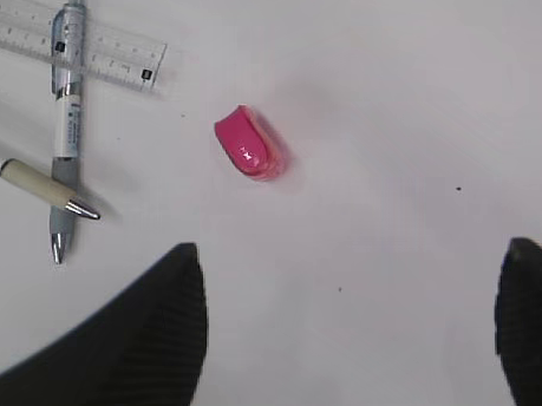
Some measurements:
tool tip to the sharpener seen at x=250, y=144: 16.3 cm
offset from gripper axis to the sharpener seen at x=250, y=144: 4.3 cm to the left; 4.4 cm down
